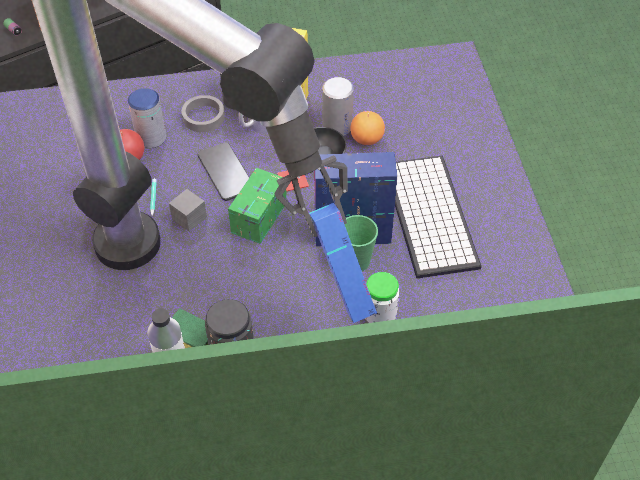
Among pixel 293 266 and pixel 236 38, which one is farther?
pixel 293 266

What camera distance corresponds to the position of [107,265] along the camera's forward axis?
71.64 inches

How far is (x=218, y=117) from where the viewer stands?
2.050m

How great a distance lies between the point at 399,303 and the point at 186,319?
15.90 inches

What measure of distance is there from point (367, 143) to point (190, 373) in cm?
86.6

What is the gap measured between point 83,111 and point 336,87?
62.5 cm

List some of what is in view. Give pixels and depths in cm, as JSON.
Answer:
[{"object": "jar", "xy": [383, 296], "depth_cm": 166.3}, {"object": "box", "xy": [343, 262], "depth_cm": 149.3}]

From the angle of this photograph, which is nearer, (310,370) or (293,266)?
(310,370)

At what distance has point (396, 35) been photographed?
3604 millimetres

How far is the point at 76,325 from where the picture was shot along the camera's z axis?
1.744m

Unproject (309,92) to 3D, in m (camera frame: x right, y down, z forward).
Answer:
(-0.024, -0.339, 2.134)

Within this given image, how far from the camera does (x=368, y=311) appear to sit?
5.037 ft

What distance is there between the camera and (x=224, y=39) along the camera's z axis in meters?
1.321

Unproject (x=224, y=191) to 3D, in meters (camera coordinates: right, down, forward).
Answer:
(-0.199, -0.101, 1.938)

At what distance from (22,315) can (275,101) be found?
74.2 cm

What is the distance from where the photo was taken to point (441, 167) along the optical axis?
77.40 inches

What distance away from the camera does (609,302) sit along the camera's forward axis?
1.310m

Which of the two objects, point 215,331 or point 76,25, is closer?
point 76,25
